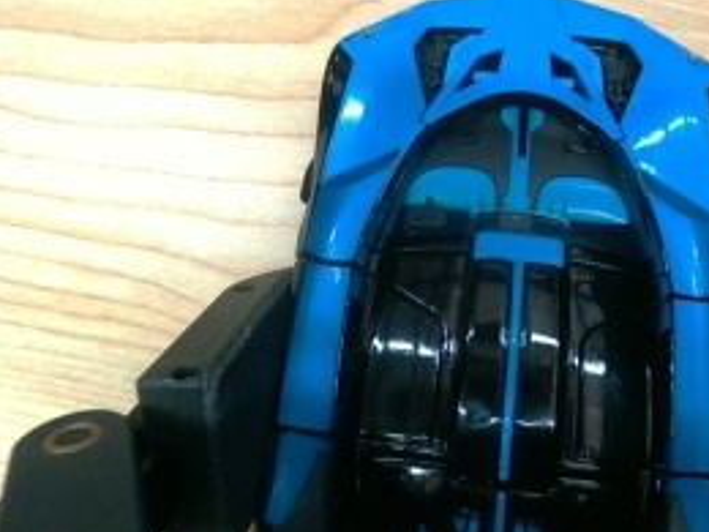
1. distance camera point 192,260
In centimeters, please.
12.1 cm
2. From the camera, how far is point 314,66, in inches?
5.2 in
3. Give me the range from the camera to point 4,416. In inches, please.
4.6 in
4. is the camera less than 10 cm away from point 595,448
yes
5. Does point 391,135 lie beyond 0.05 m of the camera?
yes
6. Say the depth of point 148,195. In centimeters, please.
12.7 cm
